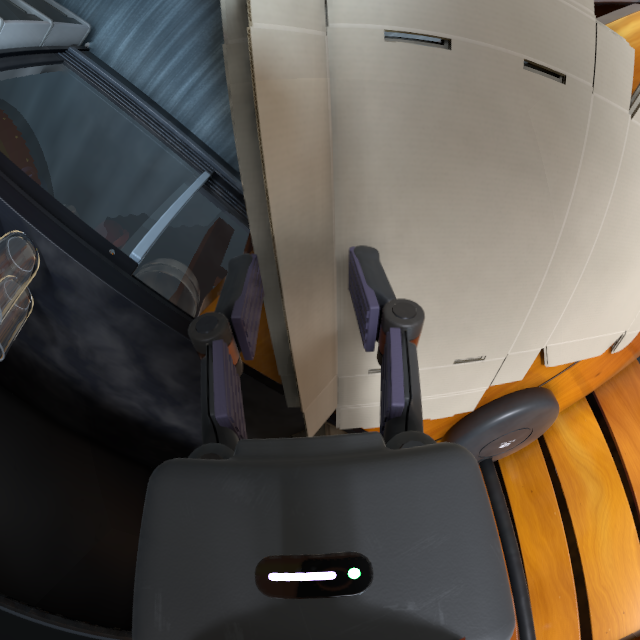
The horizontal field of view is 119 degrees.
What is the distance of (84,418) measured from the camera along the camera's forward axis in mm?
345

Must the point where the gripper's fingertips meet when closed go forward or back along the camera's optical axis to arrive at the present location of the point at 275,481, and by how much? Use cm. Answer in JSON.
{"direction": "back", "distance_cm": 8.5}

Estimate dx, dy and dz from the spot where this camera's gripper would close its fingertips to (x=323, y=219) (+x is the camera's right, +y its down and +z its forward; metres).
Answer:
(0.008, -0.035, 0.009)

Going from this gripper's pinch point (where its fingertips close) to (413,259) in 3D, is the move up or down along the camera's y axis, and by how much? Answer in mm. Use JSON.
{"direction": "up", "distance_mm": 21}

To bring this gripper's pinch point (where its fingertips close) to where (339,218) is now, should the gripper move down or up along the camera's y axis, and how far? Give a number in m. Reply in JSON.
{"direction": "up", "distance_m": 0.038}

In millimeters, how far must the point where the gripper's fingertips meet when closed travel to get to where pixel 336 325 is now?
71

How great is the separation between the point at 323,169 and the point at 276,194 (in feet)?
0.103

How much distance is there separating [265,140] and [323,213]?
0.173ft

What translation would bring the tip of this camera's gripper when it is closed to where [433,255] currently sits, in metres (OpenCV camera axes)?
(0.073, -0.024, 0.034)

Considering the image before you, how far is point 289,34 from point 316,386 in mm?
204

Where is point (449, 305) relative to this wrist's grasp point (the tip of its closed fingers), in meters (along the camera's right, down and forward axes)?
(0.094, 0.004, 0.061)

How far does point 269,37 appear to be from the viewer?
0.073 metres

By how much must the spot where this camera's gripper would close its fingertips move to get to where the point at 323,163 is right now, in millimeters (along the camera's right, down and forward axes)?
(8, -57, -9)

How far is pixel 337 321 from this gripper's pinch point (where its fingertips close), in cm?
6.9

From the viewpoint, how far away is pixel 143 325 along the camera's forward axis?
0.232 metres

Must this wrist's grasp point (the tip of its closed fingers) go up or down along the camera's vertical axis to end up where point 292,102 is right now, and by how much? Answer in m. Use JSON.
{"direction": "up", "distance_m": 0.069}

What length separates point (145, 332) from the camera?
0.780 ft

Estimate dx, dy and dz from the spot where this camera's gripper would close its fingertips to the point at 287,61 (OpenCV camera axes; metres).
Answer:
(-0.005, -0.081, -0.051)

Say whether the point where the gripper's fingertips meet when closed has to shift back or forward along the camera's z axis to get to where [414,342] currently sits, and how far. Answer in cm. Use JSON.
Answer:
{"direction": "back", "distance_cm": 3.1}

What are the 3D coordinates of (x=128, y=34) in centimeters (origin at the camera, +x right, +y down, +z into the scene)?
(-35.9, -53.6, 31.5)
